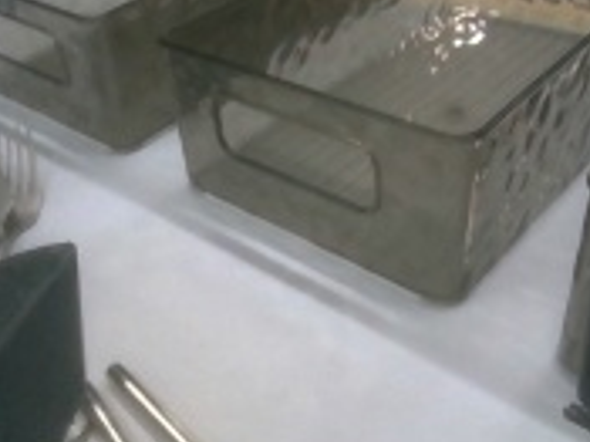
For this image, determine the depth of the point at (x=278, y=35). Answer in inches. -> 14.7 inches
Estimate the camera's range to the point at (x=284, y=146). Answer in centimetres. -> 35.1 centimetres
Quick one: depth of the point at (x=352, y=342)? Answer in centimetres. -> 27.2 centimetres
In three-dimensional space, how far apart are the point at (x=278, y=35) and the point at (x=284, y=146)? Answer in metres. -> 0.063 metres
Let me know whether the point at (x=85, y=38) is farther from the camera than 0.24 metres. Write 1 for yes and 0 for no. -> 1
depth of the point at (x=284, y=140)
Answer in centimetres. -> 35.1 centimetres
